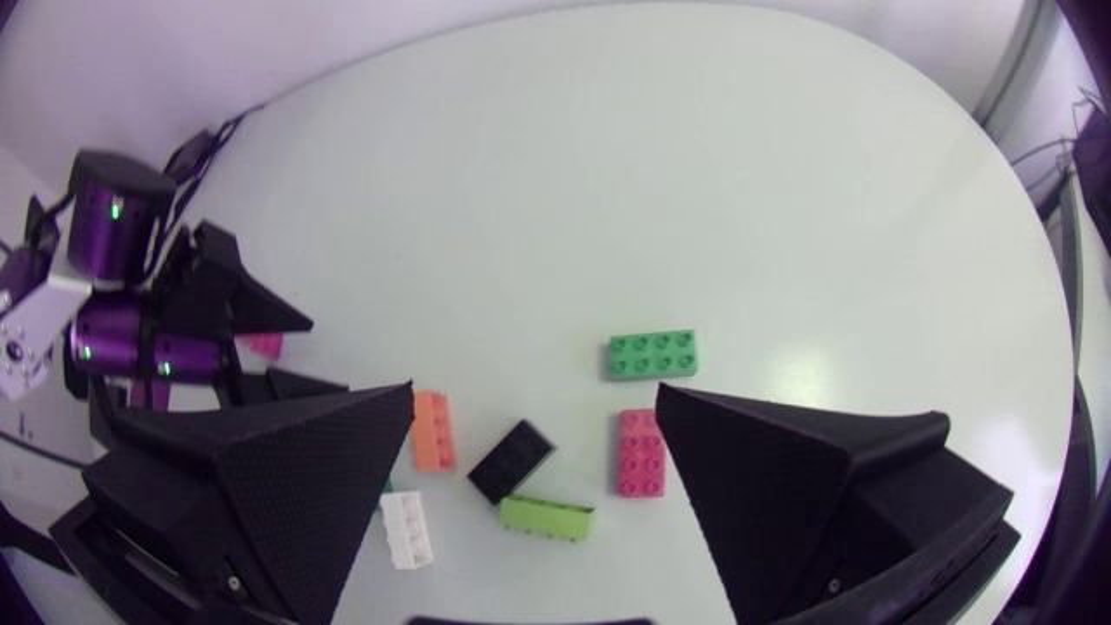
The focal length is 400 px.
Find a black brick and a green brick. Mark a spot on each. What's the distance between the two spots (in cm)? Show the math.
Black brick: pixel (518, 459), depth ~ 26.4 cm
Green brick: pixel (655, 355), depth ~ 27.1 cm
Gap in the image plane ~ 12.2 cm
Depth gap = 27.1 - 26.4 = 0.7 cm
Straight-line distance = sqrt(gap in the image plane**2 + depth gap**2) = sqrt(12.2**2 + 0.7**2) = 12.2 cm
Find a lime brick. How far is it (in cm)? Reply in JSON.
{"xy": [545, 514], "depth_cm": 23.2}
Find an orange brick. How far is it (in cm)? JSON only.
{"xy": [434, 431], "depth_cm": 27.8}
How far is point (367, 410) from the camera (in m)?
0.083
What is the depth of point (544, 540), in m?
0.253
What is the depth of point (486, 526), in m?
0.266
